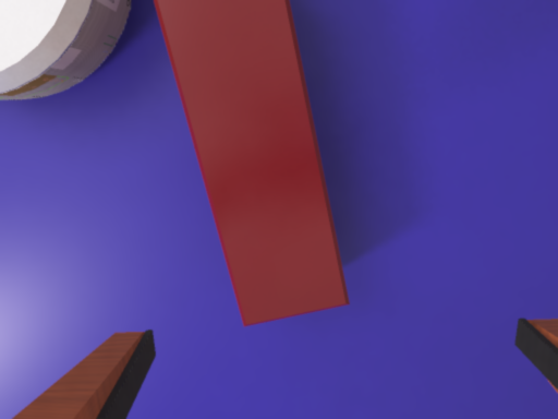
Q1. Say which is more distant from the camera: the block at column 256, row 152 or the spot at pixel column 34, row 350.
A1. the spot at pixel column 34, row 350

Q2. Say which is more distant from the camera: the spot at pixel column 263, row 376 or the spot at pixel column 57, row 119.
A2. the spot at pixel column 263, row 376

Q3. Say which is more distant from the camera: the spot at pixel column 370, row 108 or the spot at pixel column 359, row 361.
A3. the spot at pixel column 359, row 361

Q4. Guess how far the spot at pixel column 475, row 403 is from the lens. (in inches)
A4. 7.0 in

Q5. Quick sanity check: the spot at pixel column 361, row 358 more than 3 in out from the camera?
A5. yes

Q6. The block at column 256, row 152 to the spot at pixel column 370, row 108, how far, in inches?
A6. 2.0 in

